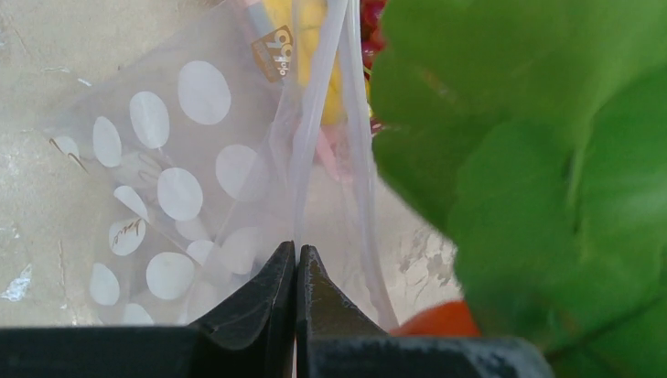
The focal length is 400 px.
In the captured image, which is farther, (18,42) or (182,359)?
(18,42)

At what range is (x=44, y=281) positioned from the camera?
0.291 m

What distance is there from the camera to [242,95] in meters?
0.321

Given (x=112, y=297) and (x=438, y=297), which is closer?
(x=112, y=297)

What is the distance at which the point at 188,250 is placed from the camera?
0.326 m

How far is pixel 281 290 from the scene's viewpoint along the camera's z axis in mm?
96

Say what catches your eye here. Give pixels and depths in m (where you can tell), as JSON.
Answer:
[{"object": "bag", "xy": [173, 183], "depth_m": 0.320}, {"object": "whitish zipper", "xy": [314, 120]}]

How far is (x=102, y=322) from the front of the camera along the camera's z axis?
0.318 m

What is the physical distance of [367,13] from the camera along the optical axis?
0.298 metres

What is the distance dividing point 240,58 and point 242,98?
0.032 meters

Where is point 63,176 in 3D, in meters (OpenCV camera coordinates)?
(-0.202, -0.010, 0.286)

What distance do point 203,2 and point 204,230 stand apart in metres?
0.185

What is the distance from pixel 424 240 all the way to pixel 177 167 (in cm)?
28.8

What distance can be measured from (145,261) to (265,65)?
0.189 meters

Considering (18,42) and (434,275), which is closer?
(18,42)

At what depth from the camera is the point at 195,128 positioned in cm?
31.9

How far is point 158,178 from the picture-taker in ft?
1.040

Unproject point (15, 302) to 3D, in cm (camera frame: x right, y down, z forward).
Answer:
(-23.8, 8.5, 28.5)
